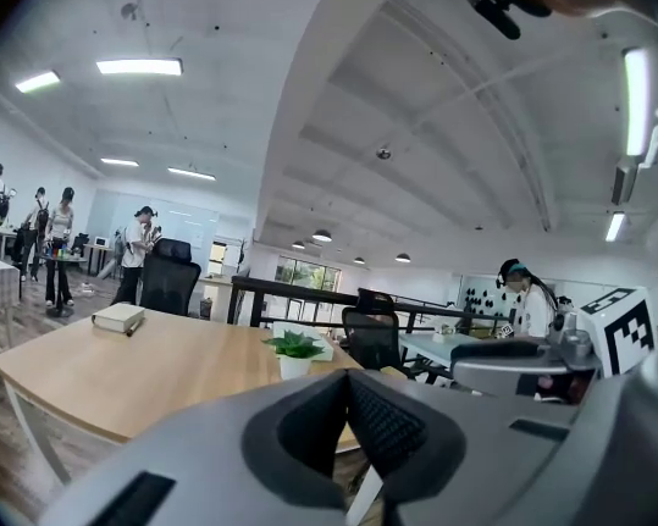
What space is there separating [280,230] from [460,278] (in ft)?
24.901

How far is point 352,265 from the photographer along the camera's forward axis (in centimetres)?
853.9

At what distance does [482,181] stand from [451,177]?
67.3 centimetres

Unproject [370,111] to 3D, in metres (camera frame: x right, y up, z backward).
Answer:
(0.586, 2.321, -2.353)

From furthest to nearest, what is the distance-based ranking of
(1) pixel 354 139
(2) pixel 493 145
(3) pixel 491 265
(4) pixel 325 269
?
(4) pixel 325 269, (3) pixel 491 265, (1) pixel 354 139, (2) pixel 493 145

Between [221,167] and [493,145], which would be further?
[221,167]

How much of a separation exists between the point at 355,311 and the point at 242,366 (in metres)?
0.811

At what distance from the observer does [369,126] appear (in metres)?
2.667

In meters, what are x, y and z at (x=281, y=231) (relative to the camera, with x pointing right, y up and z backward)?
(-1.979, 1.330, -7.559)

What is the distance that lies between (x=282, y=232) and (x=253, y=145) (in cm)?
413.3

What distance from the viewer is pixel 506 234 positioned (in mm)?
4033

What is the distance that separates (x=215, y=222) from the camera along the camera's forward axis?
484.9 cm

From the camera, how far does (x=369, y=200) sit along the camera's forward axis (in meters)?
5.047

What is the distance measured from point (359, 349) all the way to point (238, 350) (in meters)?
0.729

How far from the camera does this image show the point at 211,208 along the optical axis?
479.7cm

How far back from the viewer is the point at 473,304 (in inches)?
229.47

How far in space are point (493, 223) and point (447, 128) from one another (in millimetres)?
3732

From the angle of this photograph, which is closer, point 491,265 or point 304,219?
point 491,265

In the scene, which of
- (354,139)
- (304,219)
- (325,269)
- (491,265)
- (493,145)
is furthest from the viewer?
(325,269)

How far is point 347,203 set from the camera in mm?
5350

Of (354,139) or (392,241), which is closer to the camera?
(354,139)

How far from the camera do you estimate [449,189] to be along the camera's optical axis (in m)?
3.607

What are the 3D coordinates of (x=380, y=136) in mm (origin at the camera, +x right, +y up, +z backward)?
(850, 2227, -2814)
